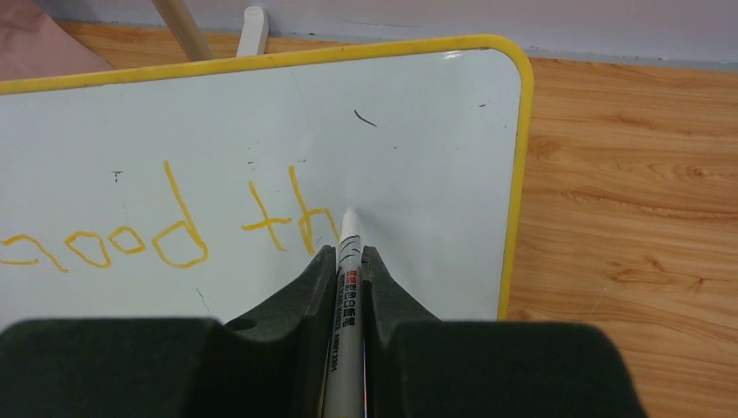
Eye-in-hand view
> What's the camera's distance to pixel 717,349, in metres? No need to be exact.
0.32 metres
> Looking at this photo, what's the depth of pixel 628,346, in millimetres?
326 millimetres
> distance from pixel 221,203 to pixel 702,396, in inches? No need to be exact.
16 inches
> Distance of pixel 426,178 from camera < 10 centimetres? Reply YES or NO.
NO
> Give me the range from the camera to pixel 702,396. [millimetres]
306 millimetres
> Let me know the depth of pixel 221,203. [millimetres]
203 millimetres
